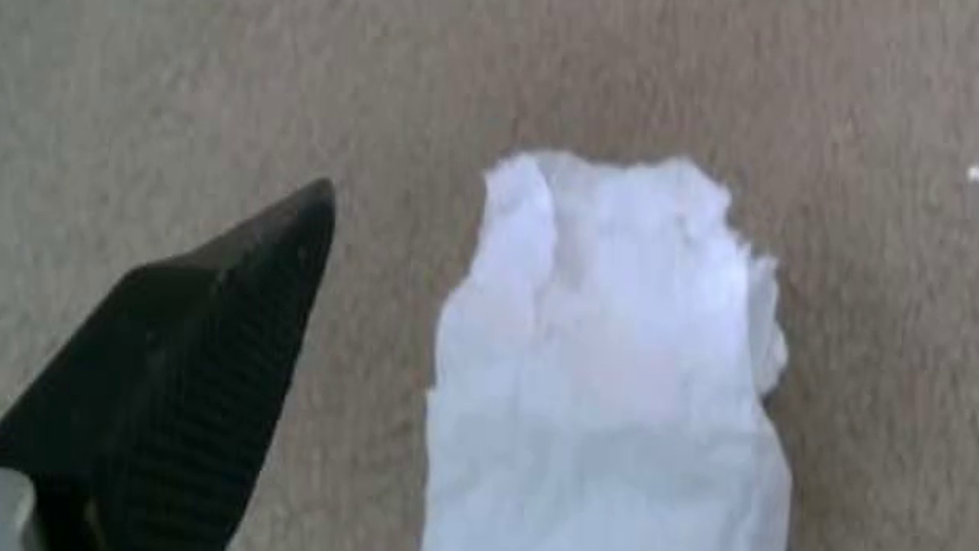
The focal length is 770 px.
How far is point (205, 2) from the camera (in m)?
0.246
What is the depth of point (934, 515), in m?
0.179
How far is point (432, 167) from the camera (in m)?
0.220
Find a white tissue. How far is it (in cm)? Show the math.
Pixel: (608, 532)
Edge pixels: (427, 419), (774, 435)
Span in pixels = √((774 − 427)² + (435 − 419)²) = 347 px
Physical span ≈ 7.6 cm
Depth = focal length × physical span ÷ span in pixels = 770 × 7.6 ÷ 347 = 16.9 cm
